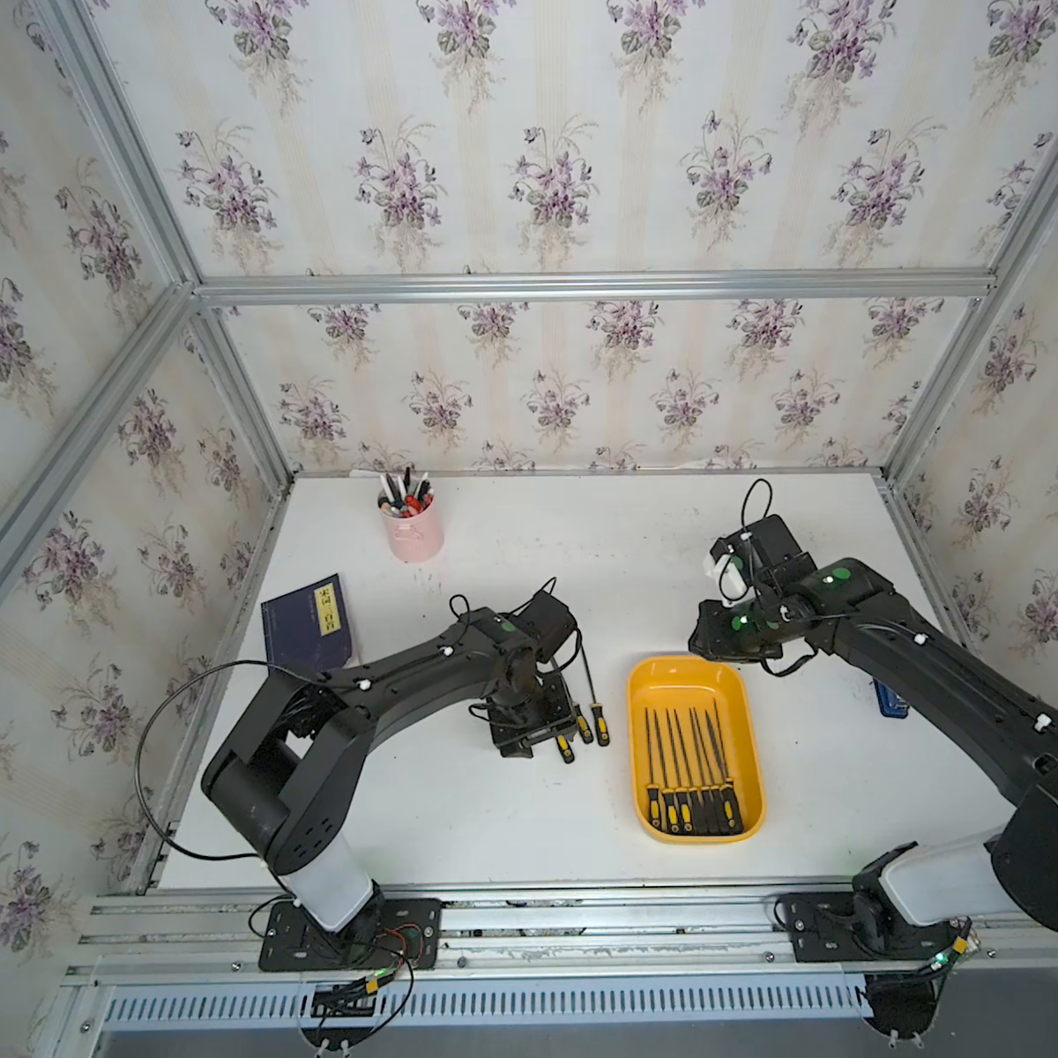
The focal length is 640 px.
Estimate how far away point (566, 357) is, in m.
1.08
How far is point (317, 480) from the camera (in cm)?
124.4
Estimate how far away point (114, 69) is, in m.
0.76
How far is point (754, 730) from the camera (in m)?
0.88
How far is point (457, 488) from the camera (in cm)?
122.0
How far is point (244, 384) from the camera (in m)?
1.08
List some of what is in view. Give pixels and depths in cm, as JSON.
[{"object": "pens in cup", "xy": [402, 497], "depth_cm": 106.1}, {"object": "pink pen cup", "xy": [418, 537], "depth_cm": 103.8}]
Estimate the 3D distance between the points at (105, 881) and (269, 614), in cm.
38.8
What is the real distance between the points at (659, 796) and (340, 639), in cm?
51.6
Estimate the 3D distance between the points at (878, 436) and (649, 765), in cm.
77.6
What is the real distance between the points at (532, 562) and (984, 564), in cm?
74.3
